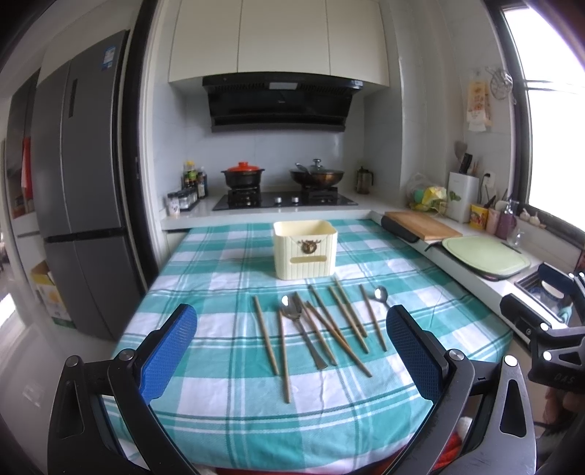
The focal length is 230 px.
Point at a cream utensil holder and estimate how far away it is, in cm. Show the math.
Location: (305, 246)
Edges: (274, 251), (336, 248)
Apparent size = sqrt((336 - 274)**2 + (251 - 248)**2) = 62 px
Real size ~ 16.0 cm
Distance from the camera = focal length * real size / apparent size = 230 * 16.0 / 62 = 59.4 cm
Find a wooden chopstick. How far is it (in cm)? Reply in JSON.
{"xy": [340, 340], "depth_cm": 38.4}
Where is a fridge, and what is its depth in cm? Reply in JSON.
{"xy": [102, 274], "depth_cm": 91.7}
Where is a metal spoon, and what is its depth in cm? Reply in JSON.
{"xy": [291, 307], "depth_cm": 46.9}
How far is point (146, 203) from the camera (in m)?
0.835
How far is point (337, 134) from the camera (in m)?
1.459
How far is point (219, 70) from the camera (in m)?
0.877
